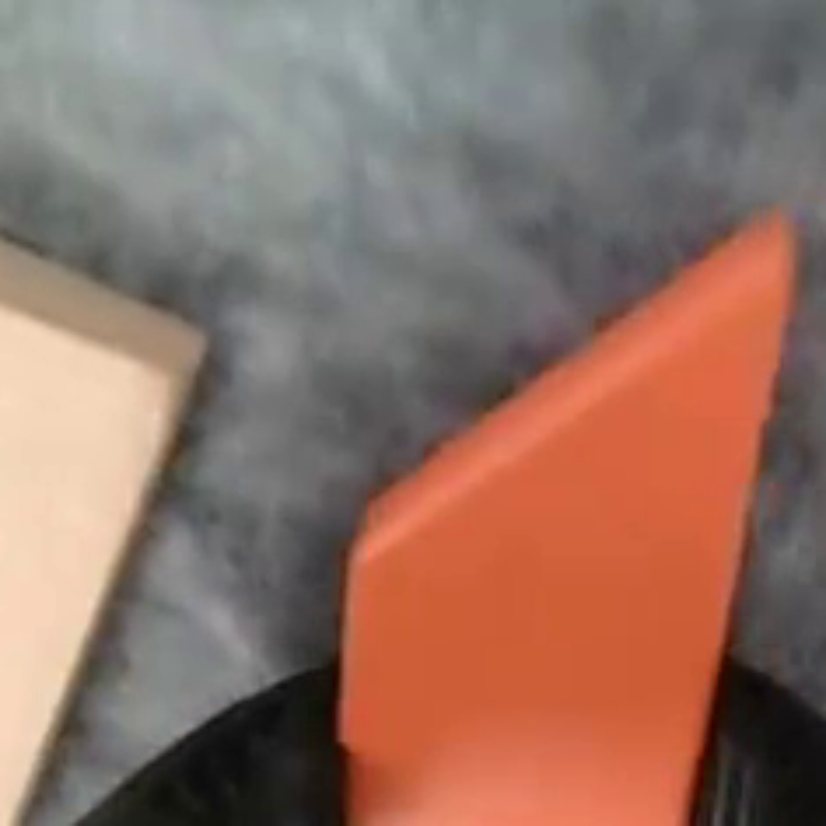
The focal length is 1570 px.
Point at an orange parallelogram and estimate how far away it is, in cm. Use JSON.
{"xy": [540, 579], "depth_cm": 10.2}
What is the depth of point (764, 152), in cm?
9.8
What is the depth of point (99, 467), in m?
0.101
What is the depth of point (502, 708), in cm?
10.7
